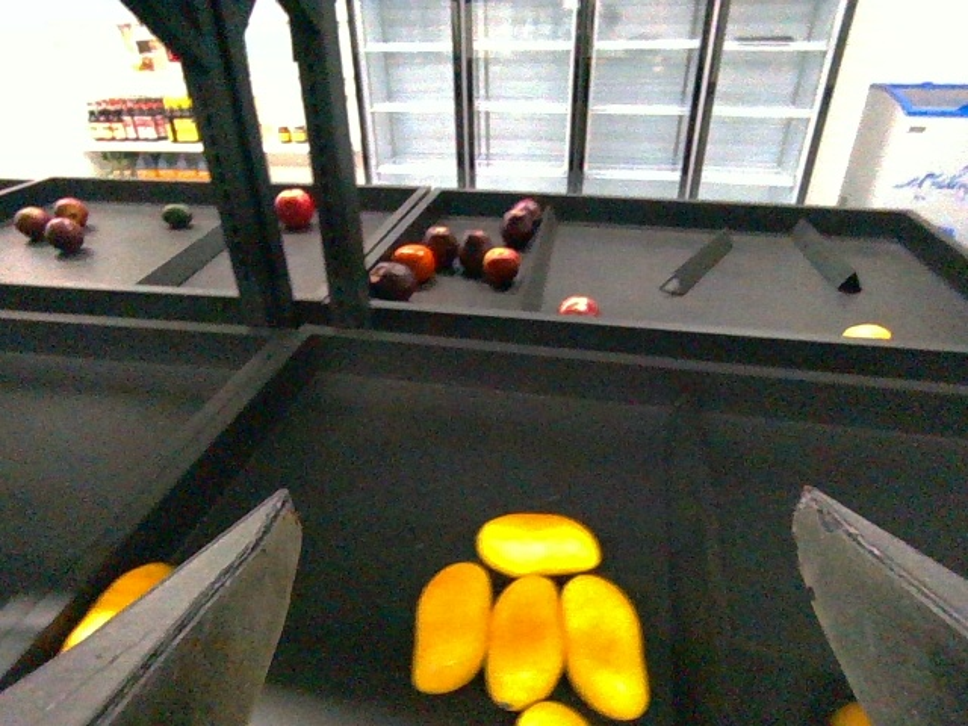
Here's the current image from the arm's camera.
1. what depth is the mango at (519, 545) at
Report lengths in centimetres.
57.9 cm
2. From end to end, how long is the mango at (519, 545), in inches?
4.7 in
